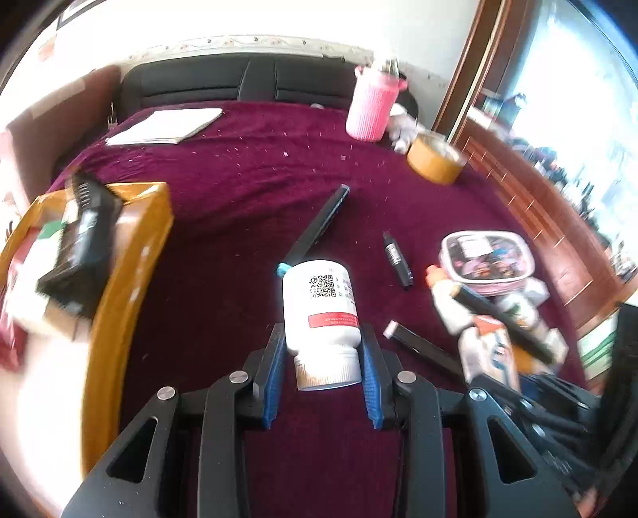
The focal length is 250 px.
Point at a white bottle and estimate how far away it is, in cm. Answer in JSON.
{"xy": [319, 312], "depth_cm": 10.5}
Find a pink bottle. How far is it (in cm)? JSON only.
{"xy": [377, 89], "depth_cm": 33.5}
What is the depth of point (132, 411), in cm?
10.5
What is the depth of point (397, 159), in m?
0.398
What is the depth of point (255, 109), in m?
0.437
